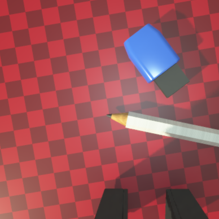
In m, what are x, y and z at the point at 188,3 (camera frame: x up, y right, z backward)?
(0.054, 0.040, -0.122)

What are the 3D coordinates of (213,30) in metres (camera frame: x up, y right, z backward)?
(0.040, 0.052, -0.122)

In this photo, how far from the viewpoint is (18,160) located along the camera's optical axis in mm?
131

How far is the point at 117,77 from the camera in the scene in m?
0.126

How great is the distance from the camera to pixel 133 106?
12.6 centimetres

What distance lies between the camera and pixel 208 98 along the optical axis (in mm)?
122

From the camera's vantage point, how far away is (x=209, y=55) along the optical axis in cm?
12.2

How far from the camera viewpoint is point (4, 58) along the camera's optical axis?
13.1cm

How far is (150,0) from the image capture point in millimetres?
124

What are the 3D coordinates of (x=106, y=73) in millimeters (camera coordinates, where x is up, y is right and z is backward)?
(18, -1, -127)

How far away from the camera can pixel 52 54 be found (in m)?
0.129

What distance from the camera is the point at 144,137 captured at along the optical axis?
126mm
